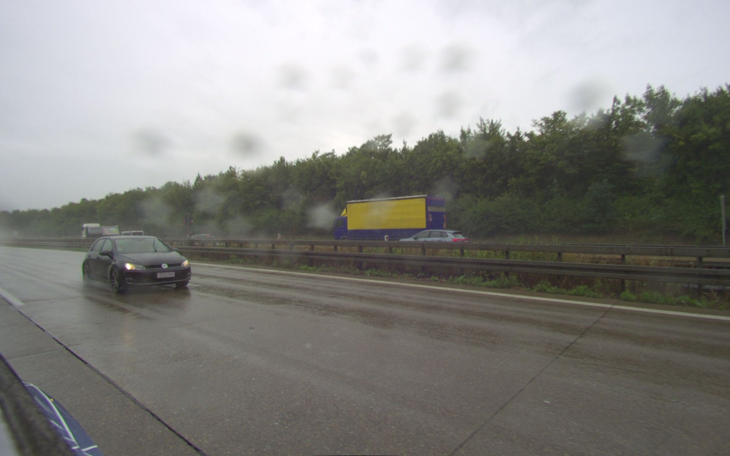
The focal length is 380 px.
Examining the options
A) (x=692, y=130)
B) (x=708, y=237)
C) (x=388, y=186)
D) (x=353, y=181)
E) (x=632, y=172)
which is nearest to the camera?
(x=708, y=237)

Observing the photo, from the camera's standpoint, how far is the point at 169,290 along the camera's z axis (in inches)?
405

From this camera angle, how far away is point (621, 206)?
3038cm

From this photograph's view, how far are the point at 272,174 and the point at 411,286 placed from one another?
59567mm

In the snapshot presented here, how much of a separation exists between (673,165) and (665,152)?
1311mm

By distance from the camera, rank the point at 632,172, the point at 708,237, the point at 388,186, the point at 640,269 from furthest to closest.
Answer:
1. the point at 388,186
2. the point at 632,172
3. the point at 708,237
4. the point at 640,269

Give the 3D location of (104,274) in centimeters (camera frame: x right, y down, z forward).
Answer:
(-703, 127, 1047)

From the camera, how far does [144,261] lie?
36.3 ft

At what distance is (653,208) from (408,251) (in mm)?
25333

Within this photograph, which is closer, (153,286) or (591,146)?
(153,286)

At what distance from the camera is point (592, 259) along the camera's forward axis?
31.8 feet

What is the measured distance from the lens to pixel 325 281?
12013mm

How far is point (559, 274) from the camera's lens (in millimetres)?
9149

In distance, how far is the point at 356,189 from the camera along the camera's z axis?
49.1 metres

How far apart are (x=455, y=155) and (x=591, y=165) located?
42.4ft

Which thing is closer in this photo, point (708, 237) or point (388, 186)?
point (708, 237)

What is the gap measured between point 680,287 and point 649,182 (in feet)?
85.8

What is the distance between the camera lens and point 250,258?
61.0 ft

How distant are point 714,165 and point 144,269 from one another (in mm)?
35955

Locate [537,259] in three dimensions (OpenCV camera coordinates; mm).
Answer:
(4825, 865, 10283)

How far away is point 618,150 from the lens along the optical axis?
104ft

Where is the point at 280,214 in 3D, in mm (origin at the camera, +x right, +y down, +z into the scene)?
(-12159, -1801, 58313)

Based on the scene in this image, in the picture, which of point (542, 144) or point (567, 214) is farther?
point (542, 144)
